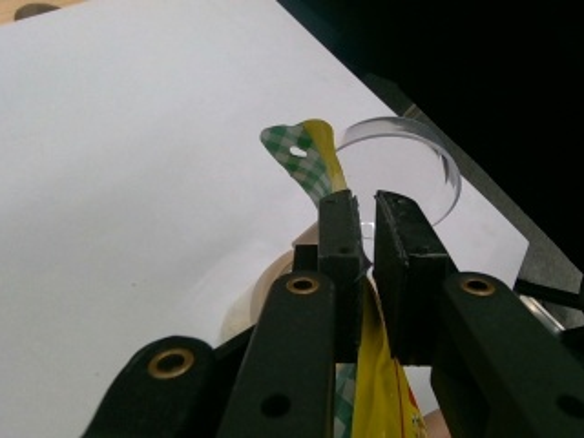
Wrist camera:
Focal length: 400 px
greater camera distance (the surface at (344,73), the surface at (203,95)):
The surface at (344,73)
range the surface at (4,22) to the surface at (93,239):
224 mm
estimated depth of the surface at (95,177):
309 mm
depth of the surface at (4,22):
361 mm
